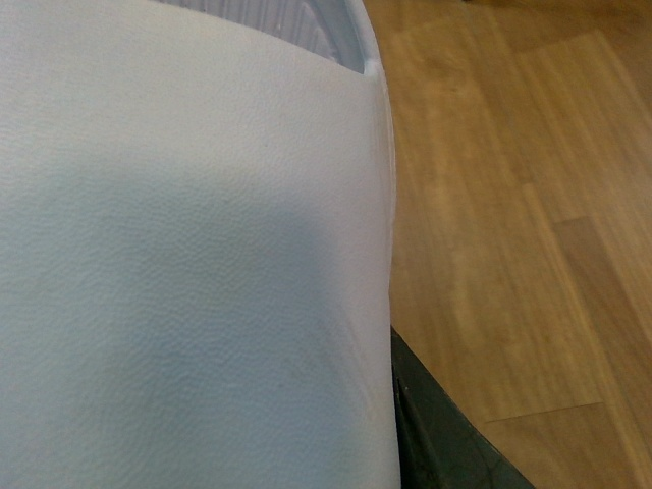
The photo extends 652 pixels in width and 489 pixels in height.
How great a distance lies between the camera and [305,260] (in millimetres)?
64

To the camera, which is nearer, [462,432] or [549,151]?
[462,432]

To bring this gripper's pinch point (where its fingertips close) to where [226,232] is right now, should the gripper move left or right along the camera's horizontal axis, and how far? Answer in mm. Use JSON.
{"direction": "left", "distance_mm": 23}

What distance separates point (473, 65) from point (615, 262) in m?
0.308

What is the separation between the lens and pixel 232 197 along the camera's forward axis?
6.1 cm

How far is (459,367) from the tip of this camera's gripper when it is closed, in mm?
330

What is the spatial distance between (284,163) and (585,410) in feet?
1.328

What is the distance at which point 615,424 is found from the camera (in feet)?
1.136

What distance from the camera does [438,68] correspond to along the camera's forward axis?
55.1cm

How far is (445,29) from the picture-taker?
576 millimetres

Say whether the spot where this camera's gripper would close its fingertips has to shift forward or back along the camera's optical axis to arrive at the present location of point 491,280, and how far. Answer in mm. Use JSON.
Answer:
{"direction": "forward", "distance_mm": 314}

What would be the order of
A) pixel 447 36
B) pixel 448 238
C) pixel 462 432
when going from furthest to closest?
1. pixel 447 36
2. pixel 448 238
3. pixel 462 432

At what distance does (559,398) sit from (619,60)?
15.76 inches

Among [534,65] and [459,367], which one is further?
[534,65]

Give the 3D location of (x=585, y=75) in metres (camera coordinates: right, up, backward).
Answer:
(0.311, 0.208, -0.482)

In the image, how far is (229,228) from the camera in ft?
0.198

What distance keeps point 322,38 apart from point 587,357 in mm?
397

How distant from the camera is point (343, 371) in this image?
66 millimetres

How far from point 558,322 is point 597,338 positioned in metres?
0.034

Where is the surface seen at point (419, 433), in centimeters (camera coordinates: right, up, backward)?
(1.5, -2.9, -6.3)

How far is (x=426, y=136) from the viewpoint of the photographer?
51.1cm

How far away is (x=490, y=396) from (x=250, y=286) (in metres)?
0.381

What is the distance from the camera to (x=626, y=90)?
0.459 meters

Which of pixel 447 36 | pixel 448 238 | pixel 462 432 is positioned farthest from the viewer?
pixel 447 36

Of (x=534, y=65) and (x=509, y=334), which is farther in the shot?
(x=534, y=65)

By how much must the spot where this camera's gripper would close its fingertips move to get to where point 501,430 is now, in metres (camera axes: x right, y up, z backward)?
(0.152, -0.143, -0.266)

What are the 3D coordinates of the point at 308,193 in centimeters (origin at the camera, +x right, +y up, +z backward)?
(-0.3, 0.9, -6.6)
